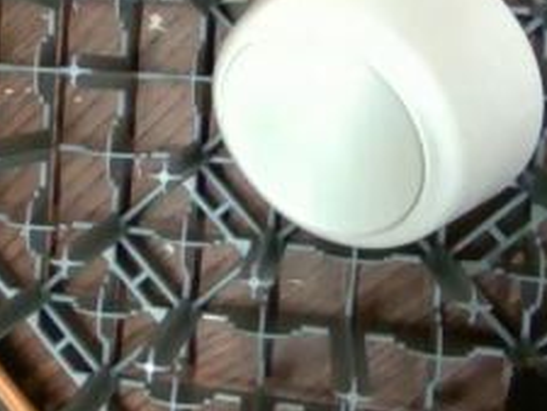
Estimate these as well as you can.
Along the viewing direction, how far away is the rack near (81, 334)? 39.5 centimetres
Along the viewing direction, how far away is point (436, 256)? 36.7 centimetres
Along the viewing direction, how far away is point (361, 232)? 29.7 centimetres
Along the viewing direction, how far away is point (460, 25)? 26.1 centimetres
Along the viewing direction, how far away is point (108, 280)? 38.8 centimetres
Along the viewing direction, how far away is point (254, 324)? 39.0 centimetres
